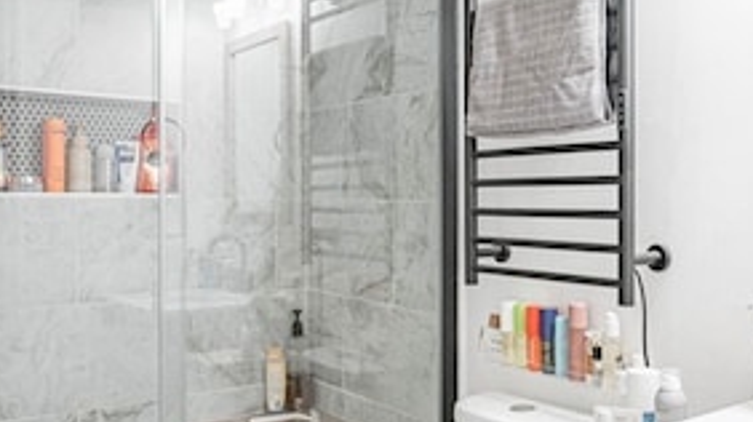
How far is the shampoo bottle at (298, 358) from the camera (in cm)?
201.6
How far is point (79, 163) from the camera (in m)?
2.123
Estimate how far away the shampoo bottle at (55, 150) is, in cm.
209.6
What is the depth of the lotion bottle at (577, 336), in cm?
172.5
